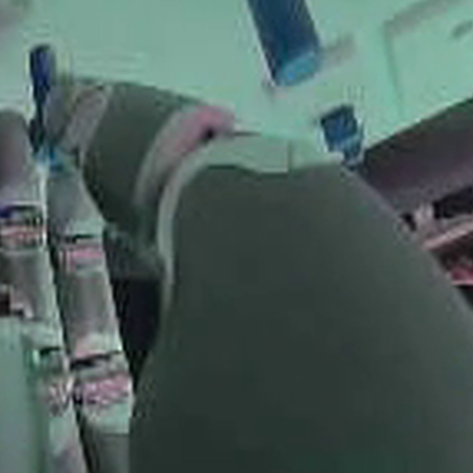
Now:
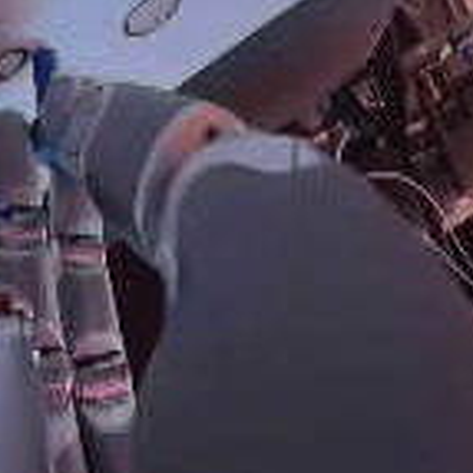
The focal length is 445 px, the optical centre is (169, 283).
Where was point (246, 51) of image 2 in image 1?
out of view
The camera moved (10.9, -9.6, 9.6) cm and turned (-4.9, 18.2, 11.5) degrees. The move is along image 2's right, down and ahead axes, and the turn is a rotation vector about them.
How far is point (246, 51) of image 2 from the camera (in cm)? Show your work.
Same point in image 1: out of view, so can't triangulate
Estimated depth ≈ 25.5 cm
